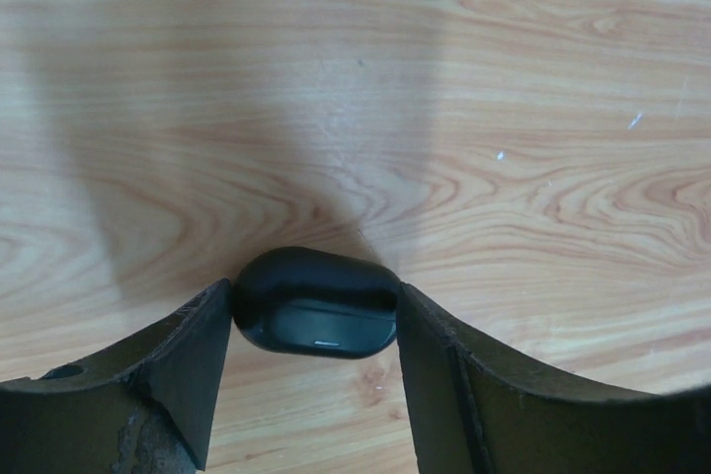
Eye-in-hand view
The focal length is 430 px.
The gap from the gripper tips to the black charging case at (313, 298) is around 0.8 cm.
